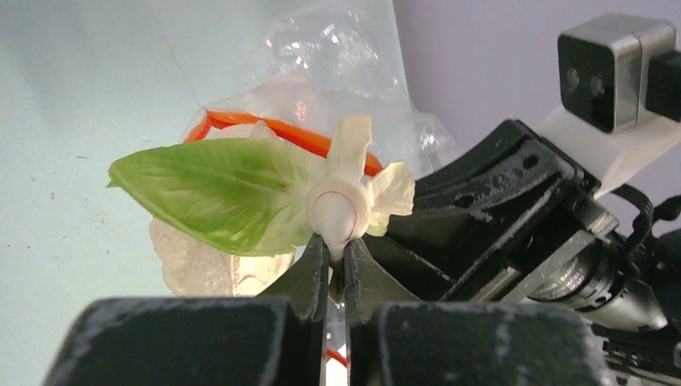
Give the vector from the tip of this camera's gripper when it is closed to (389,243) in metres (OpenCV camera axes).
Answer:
(0.025, 0.007, 0.030)

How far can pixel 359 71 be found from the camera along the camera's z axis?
57.1cm

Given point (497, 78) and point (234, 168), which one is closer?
point (234, 168)

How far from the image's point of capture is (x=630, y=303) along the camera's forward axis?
18.3cm

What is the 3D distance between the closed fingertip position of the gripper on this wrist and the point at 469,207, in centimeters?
6.3

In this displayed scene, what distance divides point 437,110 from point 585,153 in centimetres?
60.2

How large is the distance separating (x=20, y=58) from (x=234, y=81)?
7.21 inches

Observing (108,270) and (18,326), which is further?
(108,270)

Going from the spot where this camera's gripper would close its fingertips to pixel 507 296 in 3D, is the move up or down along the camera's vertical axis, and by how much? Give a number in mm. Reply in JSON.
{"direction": "down", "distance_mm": 29}

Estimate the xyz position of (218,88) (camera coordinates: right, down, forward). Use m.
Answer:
(-0.139, -0.116, 0.382)

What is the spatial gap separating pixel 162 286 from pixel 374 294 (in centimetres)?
33.0

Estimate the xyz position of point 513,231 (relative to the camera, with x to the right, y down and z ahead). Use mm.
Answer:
(78, 17, 157)

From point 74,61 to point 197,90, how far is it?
0.348ft

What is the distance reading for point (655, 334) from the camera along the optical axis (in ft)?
0.671

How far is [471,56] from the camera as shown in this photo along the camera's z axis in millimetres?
652

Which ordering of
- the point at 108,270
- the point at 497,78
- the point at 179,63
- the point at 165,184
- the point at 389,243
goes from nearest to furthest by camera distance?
1. the point at 165,184
2. the point at 389,243
3. the point at 108,270
4. the point at 179,63
5. the point at 497,78

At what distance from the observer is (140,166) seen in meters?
0.127

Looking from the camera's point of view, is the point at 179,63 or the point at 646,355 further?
the point at 179,63

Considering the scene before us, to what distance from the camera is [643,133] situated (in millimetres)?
145

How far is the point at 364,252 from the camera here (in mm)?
112

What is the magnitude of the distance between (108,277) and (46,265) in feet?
0.150

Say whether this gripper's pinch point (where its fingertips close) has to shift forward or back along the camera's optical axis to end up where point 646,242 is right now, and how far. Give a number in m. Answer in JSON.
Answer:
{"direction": "forward", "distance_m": 0.031}

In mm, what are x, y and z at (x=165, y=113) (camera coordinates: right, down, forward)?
(-176, -79, 341)

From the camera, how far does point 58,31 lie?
277 millimetres

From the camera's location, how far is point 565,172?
0.146m

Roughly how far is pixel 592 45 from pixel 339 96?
1.357 feet

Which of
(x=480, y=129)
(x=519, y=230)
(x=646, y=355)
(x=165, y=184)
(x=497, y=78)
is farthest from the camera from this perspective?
(x=480, y=129)
